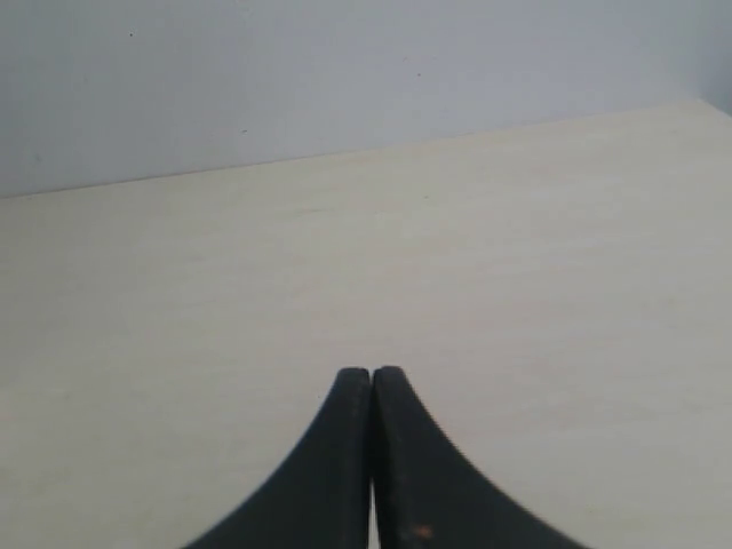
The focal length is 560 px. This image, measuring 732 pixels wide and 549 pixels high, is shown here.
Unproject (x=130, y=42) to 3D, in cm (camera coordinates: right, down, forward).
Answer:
(-24.9, -22.4, 60.7)

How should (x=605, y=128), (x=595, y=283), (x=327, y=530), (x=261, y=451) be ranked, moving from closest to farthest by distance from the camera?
1. (x=327, y=530)
2. (x=261, y=451)
3. (x=595, y=283)
4. (x=605, y=128)

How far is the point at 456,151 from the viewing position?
2.109ft

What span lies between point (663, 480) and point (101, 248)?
0.504m

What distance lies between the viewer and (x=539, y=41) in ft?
2.043

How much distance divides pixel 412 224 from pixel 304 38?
0.250 m

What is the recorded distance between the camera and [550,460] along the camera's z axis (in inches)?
11.83

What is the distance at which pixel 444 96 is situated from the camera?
25.69 inches

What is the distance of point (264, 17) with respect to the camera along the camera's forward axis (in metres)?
0.599

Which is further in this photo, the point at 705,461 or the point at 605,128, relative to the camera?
the point at 605,128

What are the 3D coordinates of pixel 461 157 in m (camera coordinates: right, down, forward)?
(0.108, -0.107, 0.629)

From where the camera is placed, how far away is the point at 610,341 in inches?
14.45

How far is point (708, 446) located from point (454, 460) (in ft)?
0.920

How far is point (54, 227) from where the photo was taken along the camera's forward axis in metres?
0.608

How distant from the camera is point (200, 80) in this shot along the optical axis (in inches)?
24.89

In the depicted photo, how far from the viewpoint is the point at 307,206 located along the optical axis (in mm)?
576

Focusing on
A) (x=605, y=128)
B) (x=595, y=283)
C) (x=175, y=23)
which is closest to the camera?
(x=595, y=283)

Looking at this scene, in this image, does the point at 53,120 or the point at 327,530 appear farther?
the point at 53,120

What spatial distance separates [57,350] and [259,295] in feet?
0.504

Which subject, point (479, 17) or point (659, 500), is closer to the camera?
point (659, 500)

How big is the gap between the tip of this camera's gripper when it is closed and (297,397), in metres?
0.250

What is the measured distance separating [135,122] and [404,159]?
31.3 cm

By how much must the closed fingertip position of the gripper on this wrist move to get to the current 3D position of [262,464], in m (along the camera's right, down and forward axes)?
(-0.059, 0.086, 0.201)

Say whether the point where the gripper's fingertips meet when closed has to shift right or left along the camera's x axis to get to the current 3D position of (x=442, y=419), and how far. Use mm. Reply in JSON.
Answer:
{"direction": "right", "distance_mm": 44}

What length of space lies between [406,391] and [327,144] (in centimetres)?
60.1

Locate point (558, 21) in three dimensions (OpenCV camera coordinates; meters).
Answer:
(0.209, -0.249, 0.612)

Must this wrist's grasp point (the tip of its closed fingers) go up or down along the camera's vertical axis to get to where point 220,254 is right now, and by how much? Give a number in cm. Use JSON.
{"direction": "up", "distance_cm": 3.2}
